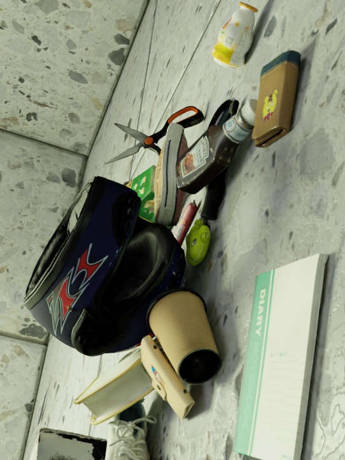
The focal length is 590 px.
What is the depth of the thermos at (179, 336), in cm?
82.8
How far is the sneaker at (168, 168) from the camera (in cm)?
108.4
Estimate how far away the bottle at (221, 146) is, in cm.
93.3
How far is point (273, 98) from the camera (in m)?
0.800
